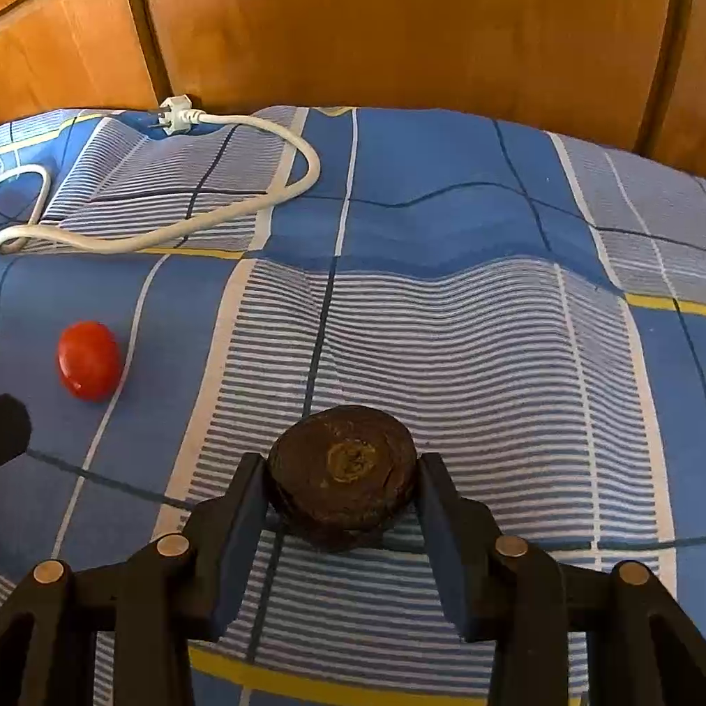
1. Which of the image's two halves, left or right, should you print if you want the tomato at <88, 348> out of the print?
right
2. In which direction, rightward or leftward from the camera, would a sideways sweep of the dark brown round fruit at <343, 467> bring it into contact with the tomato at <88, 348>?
leftward
